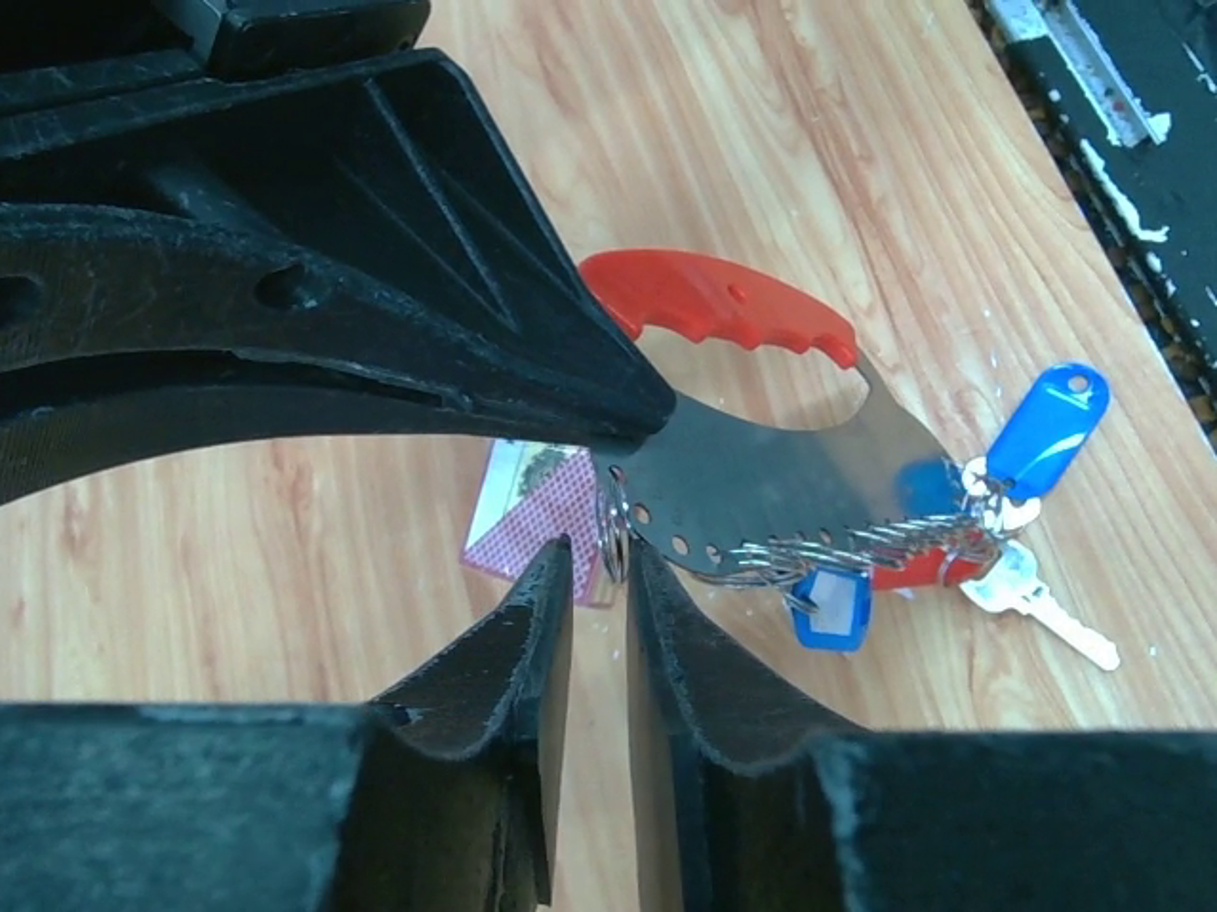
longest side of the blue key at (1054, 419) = 1.9 in
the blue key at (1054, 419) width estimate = 0.8 in
